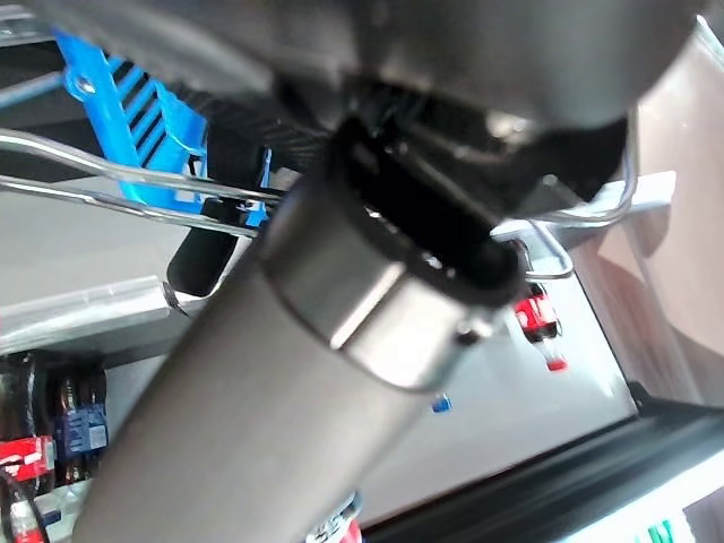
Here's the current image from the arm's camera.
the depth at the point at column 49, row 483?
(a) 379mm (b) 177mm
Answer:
(a) 379mm
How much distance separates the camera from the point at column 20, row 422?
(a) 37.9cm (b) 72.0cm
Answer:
(a) 37.9cm
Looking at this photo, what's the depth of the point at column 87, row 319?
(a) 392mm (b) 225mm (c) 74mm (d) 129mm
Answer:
(a) 392mm
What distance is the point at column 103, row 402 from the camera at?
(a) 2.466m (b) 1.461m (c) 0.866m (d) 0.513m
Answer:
(d) 0.513m
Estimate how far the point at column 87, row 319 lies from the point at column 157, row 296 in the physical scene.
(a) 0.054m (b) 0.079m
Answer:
(b) 0.079m
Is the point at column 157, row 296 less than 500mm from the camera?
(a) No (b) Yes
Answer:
(b) Yes
